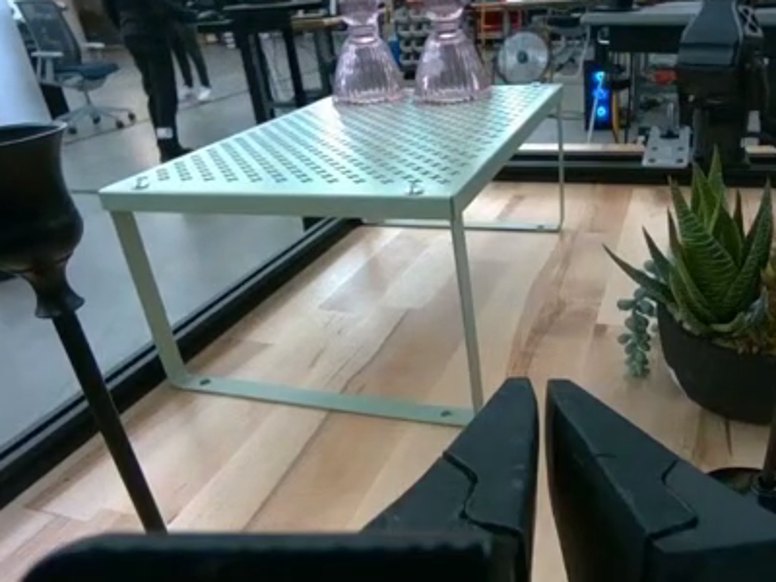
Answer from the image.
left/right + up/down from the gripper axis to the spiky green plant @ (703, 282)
right by 108 mm, down by 54 mm

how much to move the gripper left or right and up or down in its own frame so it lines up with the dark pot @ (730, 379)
right by 122 mm, down by 102 mm

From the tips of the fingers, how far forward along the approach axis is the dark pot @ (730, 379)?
204 mm

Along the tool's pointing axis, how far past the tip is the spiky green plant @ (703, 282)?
225 mm

